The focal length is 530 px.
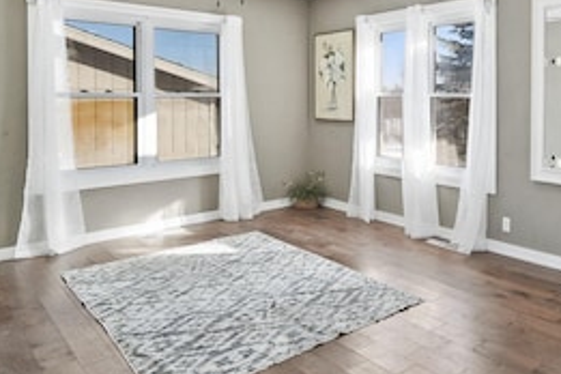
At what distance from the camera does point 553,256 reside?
3796 mm

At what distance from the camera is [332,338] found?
312 centimetres

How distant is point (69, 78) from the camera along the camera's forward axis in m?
5.31

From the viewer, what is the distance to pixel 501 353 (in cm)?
271

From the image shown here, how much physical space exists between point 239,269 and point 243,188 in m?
1.73

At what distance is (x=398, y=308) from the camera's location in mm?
3380

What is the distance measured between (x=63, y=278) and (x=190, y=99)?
6.94ft

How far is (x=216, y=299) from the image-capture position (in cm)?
382

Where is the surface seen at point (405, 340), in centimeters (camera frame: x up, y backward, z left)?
(-83, -299, -71)

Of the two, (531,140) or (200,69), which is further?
(200,69)

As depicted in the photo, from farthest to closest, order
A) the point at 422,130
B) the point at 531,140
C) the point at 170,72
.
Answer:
the point at 170,72 → the point at 422,130 → the point at 531,140

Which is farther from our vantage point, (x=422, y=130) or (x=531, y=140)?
(x=422, y=130)

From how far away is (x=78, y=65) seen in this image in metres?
5.35

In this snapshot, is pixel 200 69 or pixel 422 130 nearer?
pixel 422 130

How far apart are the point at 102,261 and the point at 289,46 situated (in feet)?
9.69

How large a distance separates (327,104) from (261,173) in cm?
108

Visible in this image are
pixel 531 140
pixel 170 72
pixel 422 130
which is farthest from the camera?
pixel 170 72

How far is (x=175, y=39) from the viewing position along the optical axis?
5.72 metres

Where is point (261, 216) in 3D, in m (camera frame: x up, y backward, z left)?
(-0.27, -6.15, 0.12)

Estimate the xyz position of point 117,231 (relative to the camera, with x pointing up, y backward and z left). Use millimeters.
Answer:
(-334, -5673, 1376)

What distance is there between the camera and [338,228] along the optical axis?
5387 mm

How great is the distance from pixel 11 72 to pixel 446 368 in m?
4.26

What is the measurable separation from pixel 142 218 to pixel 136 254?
781 mm
